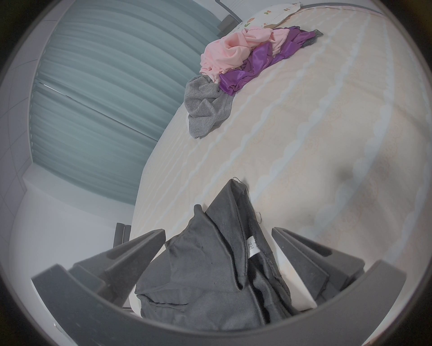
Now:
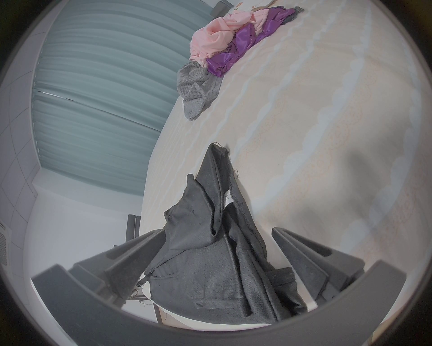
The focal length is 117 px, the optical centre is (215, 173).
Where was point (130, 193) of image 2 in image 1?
[120, 201]
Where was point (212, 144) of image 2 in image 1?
[231, 180]
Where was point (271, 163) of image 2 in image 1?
[301, 213]
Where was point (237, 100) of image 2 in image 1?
[257, 128]
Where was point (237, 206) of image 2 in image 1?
[263, 257]
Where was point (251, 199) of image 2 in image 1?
[276, 248]
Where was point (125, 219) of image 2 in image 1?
[114, 228]
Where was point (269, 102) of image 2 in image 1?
[298, 140]
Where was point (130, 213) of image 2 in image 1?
[119, 222]
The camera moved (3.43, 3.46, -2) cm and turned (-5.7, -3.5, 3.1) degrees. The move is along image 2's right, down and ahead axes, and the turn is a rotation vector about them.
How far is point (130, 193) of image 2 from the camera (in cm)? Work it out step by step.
Match in image 1: (120, 201)
Lens distortion: too large to triangulate
Depth ~ 217.6 cm
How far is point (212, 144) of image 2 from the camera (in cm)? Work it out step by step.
Match in image 1: (231, 180)
Lens distortion: small
Corrected for the turn = (231, 180) rotated by (5.7, 3.5, -3.1) degrees = (238, 167)
Parallax in x = 238 - 212 = 26 px
Pixels from centre = 238 - 215 = 23 px
Depth = (focal length * move right - pixels from centre * move ahead) / parallax = (117 * 3.43 - 23 * (-2)) / 26 = (401.31 - (-46)) / 26 = 447.31 / 26 = 17.2 cm
